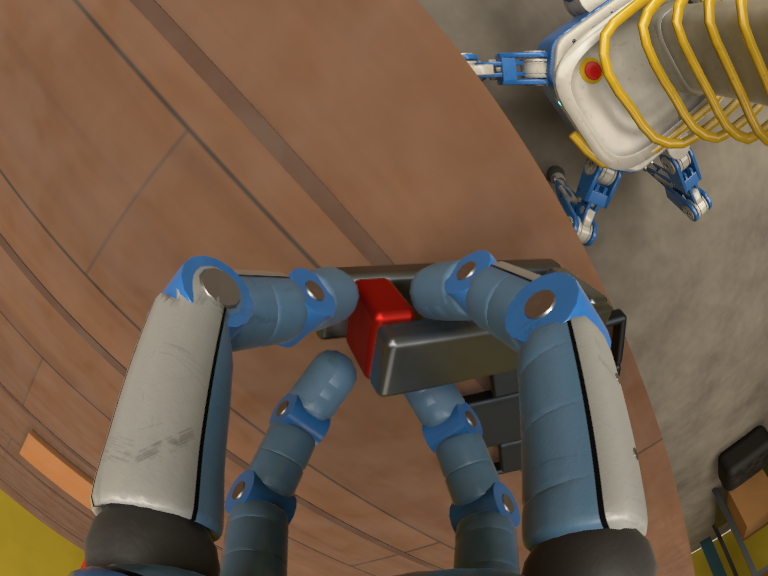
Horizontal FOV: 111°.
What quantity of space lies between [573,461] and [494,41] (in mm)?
946

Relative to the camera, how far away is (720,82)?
0.403 metres

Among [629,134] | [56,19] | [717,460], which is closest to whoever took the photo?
[56,19]

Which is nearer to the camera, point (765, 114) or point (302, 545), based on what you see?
point (302, 545)

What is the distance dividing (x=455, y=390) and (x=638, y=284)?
3.902ft

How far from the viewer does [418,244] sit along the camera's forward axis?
214mm

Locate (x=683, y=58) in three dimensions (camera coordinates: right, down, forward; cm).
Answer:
(50.2, -38.4, 45.0)

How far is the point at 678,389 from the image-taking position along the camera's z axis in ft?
4.204

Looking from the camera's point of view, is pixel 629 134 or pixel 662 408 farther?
pixel 662 408

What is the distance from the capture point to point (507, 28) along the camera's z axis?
73.8cm

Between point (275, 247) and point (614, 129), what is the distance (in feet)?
2.145

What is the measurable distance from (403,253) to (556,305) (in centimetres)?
15.0

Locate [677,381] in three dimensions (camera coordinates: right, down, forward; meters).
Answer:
(1.179, 0.376, 1.259)

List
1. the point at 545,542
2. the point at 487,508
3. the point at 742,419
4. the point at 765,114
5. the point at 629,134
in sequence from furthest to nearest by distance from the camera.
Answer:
the point at 742,419 > the point at 765,114 > the point at 629,134 > the point at 487,508 > the point at 545,542

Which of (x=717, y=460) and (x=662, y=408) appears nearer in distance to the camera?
(x=662, y=408)

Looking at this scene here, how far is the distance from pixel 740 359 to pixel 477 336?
1895mm

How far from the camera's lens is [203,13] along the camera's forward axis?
0.498 ft

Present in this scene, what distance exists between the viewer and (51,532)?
2159mm

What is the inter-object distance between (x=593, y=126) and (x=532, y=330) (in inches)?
26.87

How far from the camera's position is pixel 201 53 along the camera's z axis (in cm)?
16.2

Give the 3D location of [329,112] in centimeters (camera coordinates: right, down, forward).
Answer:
(-2.7, -8.6, 18.0)

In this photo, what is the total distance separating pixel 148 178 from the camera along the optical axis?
0.195 metres

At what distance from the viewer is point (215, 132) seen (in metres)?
0.184
